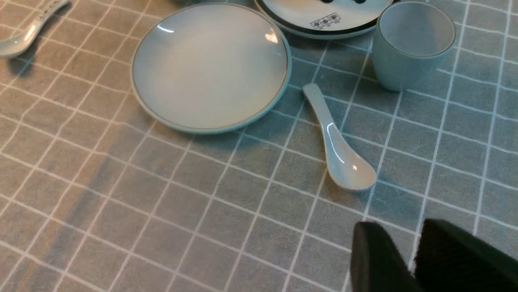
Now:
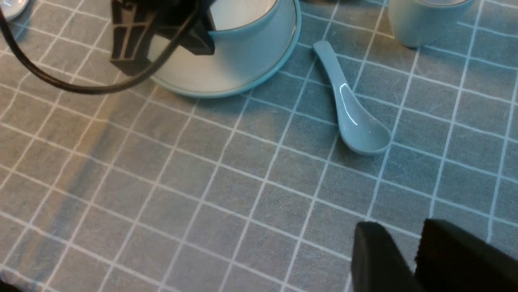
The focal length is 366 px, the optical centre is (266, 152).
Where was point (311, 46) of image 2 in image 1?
[301, 88]
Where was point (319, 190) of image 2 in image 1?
[308, 225]
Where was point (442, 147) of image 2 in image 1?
[424, 186]
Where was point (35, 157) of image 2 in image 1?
[34, 187]
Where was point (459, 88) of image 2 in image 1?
[439, 130]
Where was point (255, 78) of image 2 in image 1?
[249, 116]
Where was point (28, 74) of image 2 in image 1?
[31, 108]
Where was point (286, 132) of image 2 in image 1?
[277, 167]
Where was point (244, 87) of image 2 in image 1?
[239, 124]
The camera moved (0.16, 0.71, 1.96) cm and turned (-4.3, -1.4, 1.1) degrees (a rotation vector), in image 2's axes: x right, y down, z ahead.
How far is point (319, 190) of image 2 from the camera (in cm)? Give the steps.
Same point in image 1: (308, 225)
Lens distortion: small
With the camera's turn undone = (308, 225) rotated by (4.3, 1.4, -1.1) degrees = (318, 196)
Shift in y = 196 − 190 = 6 px, too small to triangulate
Estimated depth ≈ 33.8 cm
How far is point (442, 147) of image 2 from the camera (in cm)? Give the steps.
Same point in image 1: (424, 186)
Lens distortion: small
With the camera's turn undone = (424, 186) rotated by (4.3, 1.4, -1.1) degrees = (434, 156)
Shift in y = 156 − 147 = 9 px, too small to triangulate
Estimated depth ≈ 34.6 cm
